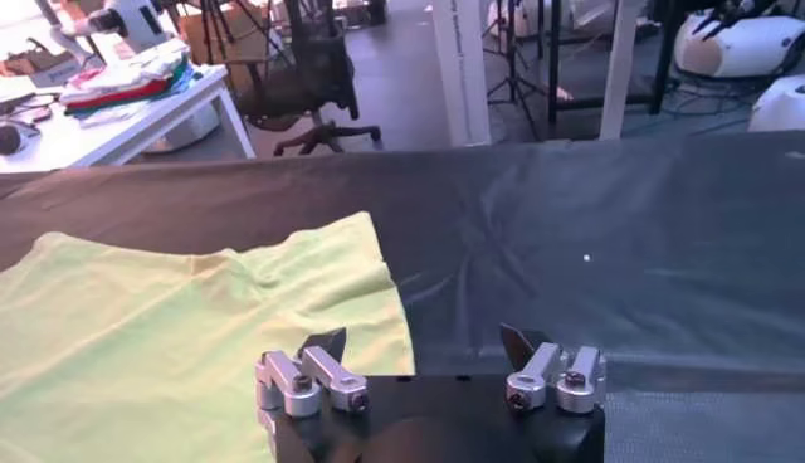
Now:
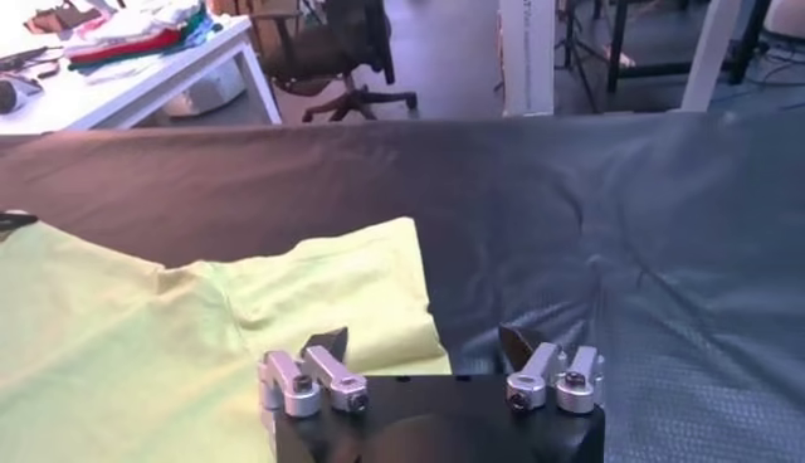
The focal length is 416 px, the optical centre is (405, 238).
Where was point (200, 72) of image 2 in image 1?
[183, 115]
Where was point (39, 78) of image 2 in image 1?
[35, 122]
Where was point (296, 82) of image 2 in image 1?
[267, 119]
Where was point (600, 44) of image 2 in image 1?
[543, 81]
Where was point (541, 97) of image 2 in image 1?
[479, 130]
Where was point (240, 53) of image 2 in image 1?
[218, 97]
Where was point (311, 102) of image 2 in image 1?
[281, 137]
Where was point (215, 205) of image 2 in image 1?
[211, 220]
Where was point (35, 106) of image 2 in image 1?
[36, 147]
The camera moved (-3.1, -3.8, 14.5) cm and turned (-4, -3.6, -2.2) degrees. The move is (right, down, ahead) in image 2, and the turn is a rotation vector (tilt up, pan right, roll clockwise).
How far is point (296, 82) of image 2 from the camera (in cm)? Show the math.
Match in image 1: (267, 119)
Lens distortion: small
Without the rotation = (267, 119) rotated by (4, 3.6, 2.2) degrees = (298, 85)
Disparity in y = 85 - 82 = 3 px, too small to triangulate
Estimated depth ≈ 181.9 cm
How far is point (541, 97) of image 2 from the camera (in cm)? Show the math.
Match in image 1: (479, 130)
Lens distortion: small
Without the rotation = (479, 130) rotated by (4, 3.6, 2.2) degrees = (513, 100)
Disparity in x = 513 - 541 = -28 px
Pixels from centre = 513 - 405 = 108 px
Depth = (focal length × move right - pixels from centre × move ahead) / disparity = (416 × (-3.1) - 108 × 14.5) / (-28) = (-1289.6 - 1566) / (-28) = -2855.6 / (-28) = 102.0 cm
